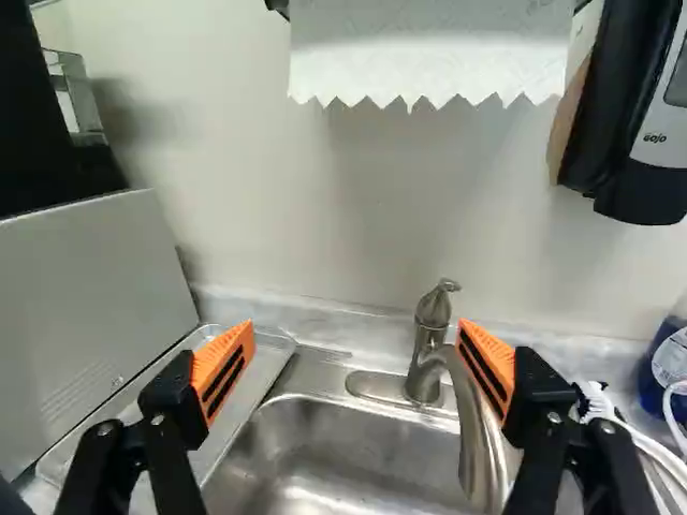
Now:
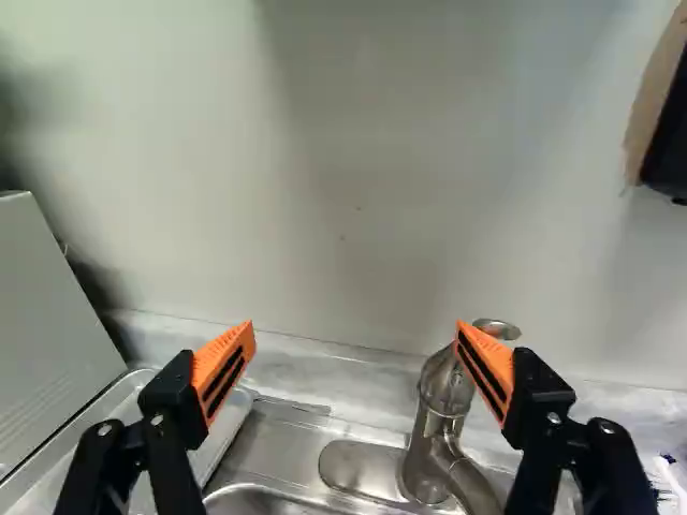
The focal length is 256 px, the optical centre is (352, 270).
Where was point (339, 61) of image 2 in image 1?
[367, 111]
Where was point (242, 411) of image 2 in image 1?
[287, 353]
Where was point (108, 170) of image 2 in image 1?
[202, 176]
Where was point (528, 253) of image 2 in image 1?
[490, 232]
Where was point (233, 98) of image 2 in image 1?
[297, 131]
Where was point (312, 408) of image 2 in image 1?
[339, 353]
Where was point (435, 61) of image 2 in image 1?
[425, 112]
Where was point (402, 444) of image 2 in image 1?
[405, 373]
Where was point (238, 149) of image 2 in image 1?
[298, 164]
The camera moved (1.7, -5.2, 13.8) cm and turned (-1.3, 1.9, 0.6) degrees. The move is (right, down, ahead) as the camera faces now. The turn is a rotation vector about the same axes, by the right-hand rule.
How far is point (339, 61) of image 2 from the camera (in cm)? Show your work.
Same point in image 1: (367, 111)
Lens distortion: small
Corrected for the turn = (367, 111) rotated by (1.3, -1.9, -0.6) degrees = (357, 103)
Parallax in y = 103 - 61 = 42 px
Pixels from centre = 103 - 270 = -167 px
Depth = (focal length · move down - pixels from centre · move ahead) / parallax = (256 · (-5.2) - (-167) · 13.8) / 42 = (-1331.2 - (-2304.6)) / 42 = 973.4 / 42 = 23.2 cm
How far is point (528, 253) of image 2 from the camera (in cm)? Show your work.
Same point in image 1: (490, 232)
Lens distortion: small
Corrected for the turn = (490, 232) rotated by (1.3, -1.9, -0.6) degrees = (479, 225)
Parallax in x = 479 - 528 = -49 px
Pixels from centre = 479 - 352 = 127 px
Depth = (focal length · move right - pixels from centre · move ahead) / parallax = (256 · 1.7 - 127 · 13.8) / (-49) = (435.2 - 1752.6) / (-49) = -1317.4 / (-49) = 26.9 cm
